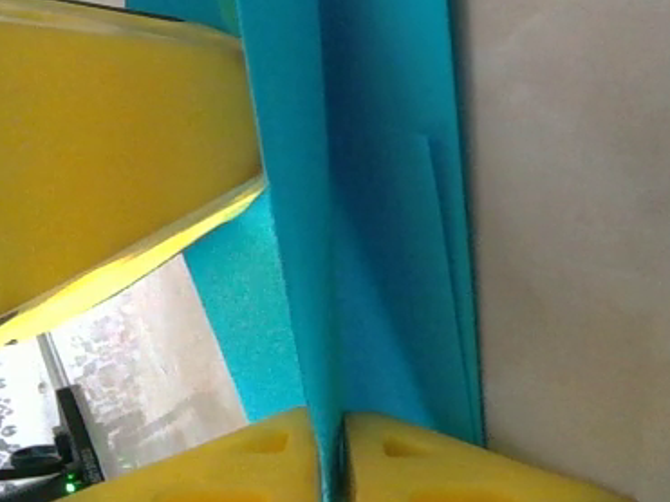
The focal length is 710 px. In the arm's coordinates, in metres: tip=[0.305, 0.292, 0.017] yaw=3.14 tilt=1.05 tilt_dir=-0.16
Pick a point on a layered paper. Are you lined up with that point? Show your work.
Layered paper: at (351, 94)
Going straight down, the gripper lands at: (413, 419)
Offset right in the image ≈ -0.010 m
Offset up in the image ≈ 0.044 m
Image right, in the arm's axes = (cos(yaw), sin(yaw)) = (cos(3.14), sin(3.14)) = (-1.000, 0.002)
Image up, in the arm's axes = (-sin(yaw), cos(yaw)) = (-0.002, -1.000)
Move = offset right × image right + offset up × image up = -0.010 × (-1.000, 0.002) + 0.044 × (-0.002, -1.000) = (0.010, -0.044) m
New position = tip + move = (0.305, 0.292) + (0.010, -0.044) = (0.315, 0.248) m
Distance to move = √(0.010² + (-0.044)²) = 0.045 m
Lined up (within 0.02 m)? 0.045 ≥ 0.02, so no
